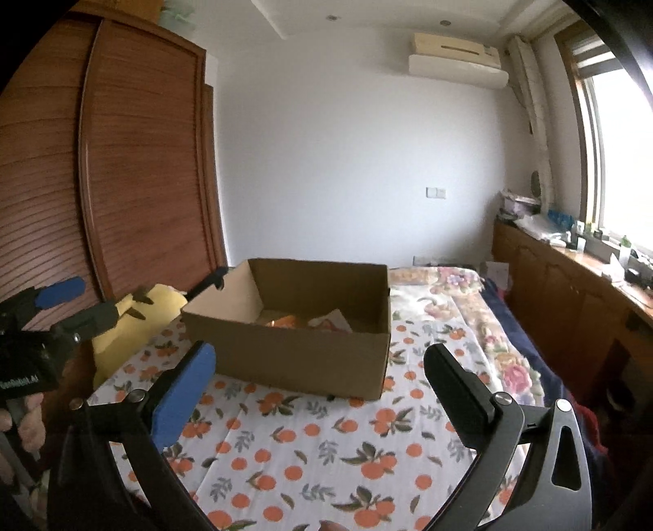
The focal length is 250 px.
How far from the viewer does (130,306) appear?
0.63m

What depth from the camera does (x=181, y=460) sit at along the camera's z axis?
0.21m

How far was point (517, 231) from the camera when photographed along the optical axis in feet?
4.73

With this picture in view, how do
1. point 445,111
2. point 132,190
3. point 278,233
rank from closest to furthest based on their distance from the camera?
point 132,190
point 445,111
point 278,233

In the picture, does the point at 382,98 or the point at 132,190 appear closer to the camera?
the point at 132,190

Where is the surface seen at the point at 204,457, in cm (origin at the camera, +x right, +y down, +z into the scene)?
(-14.6, 23.4, 22.6)

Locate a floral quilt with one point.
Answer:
(469, 319)

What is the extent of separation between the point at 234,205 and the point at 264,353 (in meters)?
2.19

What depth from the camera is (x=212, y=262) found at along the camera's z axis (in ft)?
4.30

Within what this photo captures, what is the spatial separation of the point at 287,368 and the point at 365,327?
8.59 inches

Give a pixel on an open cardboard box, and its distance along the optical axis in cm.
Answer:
(265, 347), 31.9 cm

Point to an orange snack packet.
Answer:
(286, 321)

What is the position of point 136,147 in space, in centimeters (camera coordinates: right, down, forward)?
(-71.9, -48.1, 69.4)

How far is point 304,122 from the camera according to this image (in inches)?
72.94

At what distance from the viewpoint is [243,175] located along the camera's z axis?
211.9 cm

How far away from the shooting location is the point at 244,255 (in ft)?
7.94

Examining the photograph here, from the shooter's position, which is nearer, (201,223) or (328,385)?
(328,385)

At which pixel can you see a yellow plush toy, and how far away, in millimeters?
(135, 323), 594 millimeters

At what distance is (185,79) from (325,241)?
1699 mm

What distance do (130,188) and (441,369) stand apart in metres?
1.05

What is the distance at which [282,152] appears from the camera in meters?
1.98
